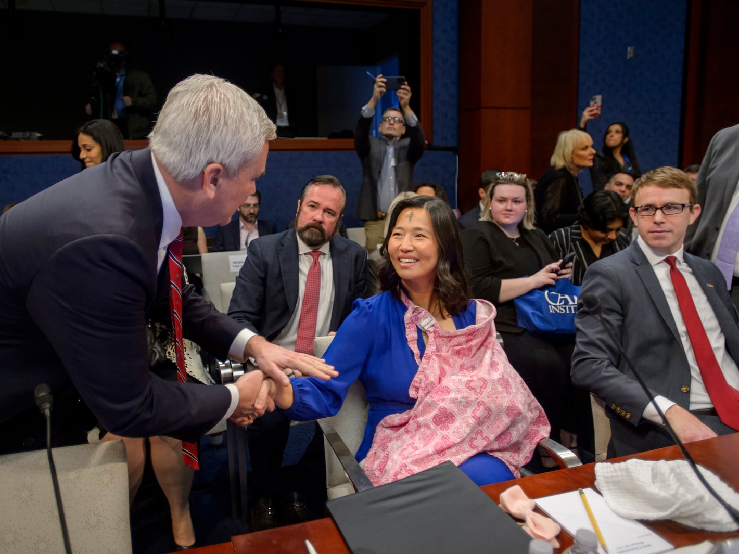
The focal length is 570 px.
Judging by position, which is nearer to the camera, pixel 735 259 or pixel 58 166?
pixel 735 259

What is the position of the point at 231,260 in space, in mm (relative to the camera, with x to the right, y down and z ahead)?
(-820, -96, 3396)

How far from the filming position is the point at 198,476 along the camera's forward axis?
2771 millimetres

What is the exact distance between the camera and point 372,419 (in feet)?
5.82

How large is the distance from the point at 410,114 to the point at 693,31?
191 inches

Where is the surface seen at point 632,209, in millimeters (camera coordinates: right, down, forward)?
(988, -255, 2128)

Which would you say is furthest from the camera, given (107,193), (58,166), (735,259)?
(58,166)

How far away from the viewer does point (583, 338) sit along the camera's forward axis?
1.92 metres

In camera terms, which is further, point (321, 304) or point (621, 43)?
point (621, 43)

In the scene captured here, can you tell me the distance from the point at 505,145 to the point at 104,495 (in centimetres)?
575

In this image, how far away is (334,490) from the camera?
170 cm

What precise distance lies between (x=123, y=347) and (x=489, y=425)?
1039mm

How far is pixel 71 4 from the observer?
8.84m

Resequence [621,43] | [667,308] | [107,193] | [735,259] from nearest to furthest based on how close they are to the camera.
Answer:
1. [107,193]
2. [667,308]
3. [735,259]
4. [621,43]

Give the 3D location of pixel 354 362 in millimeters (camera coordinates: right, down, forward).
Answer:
(-46, 259, 1714)

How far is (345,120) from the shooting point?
10.6 meters

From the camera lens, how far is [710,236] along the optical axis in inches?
98.1

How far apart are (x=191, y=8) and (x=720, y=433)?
10.0 metres

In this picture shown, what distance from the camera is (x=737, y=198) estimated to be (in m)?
2.42

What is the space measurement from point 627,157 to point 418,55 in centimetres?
251

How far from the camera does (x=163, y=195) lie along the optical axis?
1174mm

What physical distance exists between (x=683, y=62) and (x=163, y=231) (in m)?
8.11

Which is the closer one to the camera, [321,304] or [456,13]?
[321,304]
